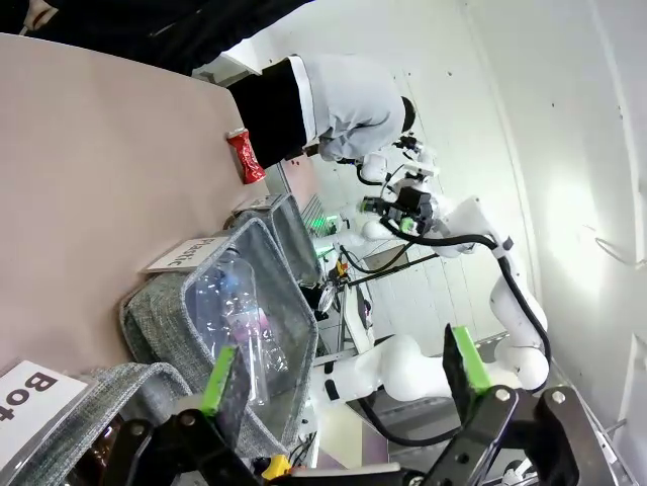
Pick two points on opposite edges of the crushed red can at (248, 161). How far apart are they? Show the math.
True span ≈ 12.6 cm
Opposite edges: (235, 129), (256, 181)
Apparent span = sqrt((256 - 235)^2 + (181 - 129)^2) = 56 px
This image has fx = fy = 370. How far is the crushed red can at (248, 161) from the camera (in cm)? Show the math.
Distance from the camera = focal length * true span / apparent span = 370 * 12.6 / 56 = 83.2 cm
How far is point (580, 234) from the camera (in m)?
2.499
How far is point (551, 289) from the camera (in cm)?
321.1
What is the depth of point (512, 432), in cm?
8.8
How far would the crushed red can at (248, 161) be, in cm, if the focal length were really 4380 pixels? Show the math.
Distance from the camera = focal length * true span / apparent span = 4380 * 12.6 / 56 = 985.5 cm
